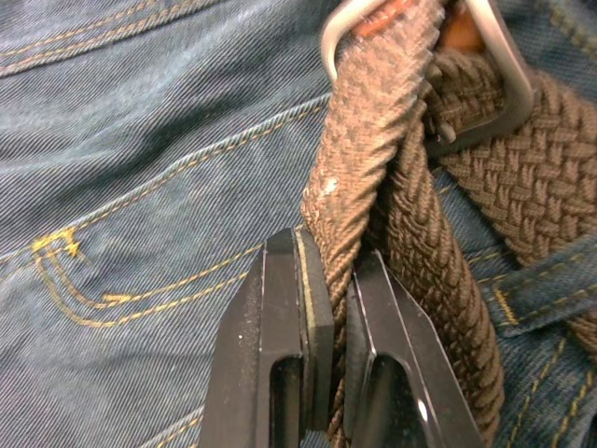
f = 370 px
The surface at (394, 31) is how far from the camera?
0.075 meters from the camera.
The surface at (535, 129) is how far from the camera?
0.079 meters from the camera.
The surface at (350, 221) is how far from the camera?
0.072 meters from the camera.
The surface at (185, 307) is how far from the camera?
0.111 meters from the camera.
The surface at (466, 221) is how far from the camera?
0.093 meters from the camera.
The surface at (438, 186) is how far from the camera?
0.095 meters from the camera.
